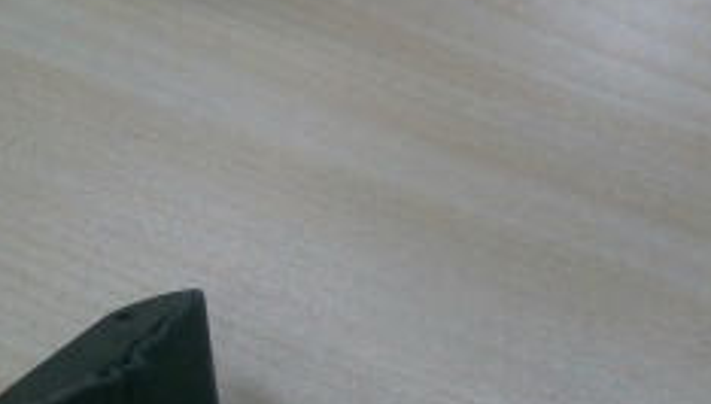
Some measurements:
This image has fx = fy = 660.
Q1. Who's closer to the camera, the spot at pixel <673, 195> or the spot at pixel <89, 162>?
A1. the spot at pixel <673, 195>

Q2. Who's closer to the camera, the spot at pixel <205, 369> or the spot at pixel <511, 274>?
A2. the spot at pixel <205, 369>

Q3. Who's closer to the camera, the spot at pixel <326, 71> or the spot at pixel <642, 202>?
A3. the spot at pixel <642, 202>

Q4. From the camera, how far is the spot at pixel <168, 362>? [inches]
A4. around 3.0 in

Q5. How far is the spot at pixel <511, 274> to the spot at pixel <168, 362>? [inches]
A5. around 2.3 in

